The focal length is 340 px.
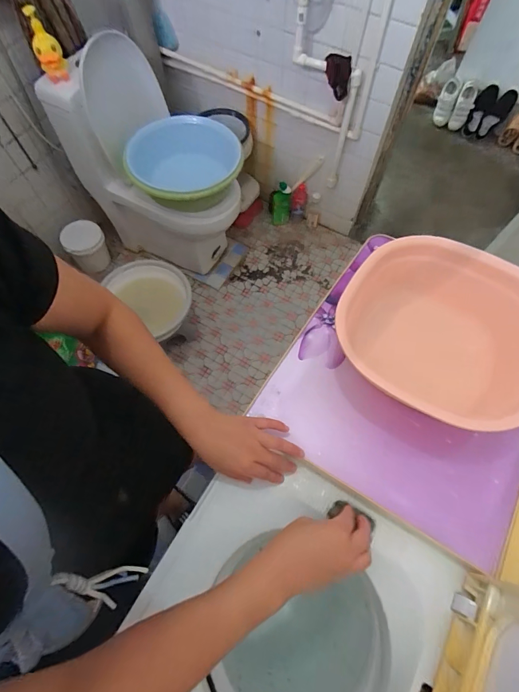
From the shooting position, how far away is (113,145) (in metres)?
1.246

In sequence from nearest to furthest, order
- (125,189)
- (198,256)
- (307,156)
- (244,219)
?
1. (125,189)
2. (307,156)
3. (198,256)
4. (244,219)

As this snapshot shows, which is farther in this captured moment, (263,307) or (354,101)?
(263,307)

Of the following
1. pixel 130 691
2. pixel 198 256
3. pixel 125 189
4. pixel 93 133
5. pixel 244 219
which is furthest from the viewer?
pixel 244 219

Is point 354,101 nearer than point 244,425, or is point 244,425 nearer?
point 244,425

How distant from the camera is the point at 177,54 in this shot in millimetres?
1511

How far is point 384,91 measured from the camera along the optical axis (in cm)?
122.6

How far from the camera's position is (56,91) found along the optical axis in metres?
1.143

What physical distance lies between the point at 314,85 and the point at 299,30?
0.554 feet

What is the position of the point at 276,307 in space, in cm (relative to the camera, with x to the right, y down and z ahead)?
(8.2, -18.7, 165.9)

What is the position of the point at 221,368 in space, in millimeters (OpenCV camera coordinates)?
(-167, 97, 1508)

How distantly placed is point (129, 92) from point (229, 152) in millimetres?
406

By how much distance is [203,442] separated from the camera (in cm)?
44.5

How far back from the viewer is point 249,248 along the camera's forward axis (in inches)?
70.54

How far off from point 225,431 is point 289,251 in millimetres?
1491

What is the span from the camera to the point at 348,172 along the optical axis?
153.1cm

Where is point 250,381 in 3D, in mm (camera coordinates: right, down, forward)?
(-41, 153, 1490)

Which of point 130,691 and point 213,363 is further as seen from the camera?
point 213,363

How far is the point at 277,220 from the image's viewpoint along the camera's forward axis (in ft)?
6.191

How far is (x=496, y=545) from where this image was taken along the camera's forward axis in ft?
1.394

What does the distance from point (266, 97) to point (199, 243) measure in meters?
0.674

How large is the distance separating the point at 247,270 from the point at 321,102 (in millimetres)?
762

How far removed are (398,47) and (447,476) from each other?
51.41 inches
